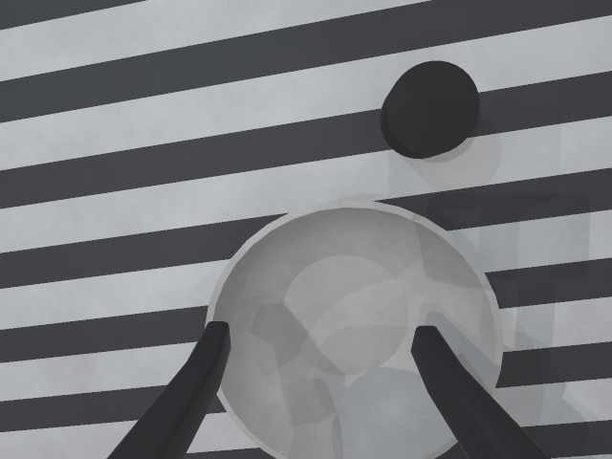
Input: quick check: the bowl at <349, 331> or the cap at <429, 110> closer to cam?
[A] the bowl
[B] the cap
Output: [B]
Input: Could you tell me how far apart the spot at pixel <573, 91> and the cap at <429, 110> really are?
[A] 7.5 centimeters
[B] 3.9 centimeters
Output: [A]
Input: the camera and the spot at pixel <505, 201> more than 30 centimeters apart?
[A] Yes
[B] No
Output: [B]
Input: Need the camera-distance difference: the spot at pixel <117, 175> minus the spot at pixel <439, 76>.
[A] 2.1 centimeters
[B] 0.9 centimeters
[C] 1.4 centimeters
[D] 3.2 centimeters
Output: [D]
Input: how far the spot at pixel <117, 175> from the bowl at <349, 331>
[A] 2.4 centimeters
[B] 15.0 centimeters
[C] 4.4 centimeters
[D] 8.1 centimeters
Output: [B]
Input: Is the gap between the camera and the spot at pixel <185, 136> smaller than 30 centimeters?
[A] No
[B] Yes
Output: [B]
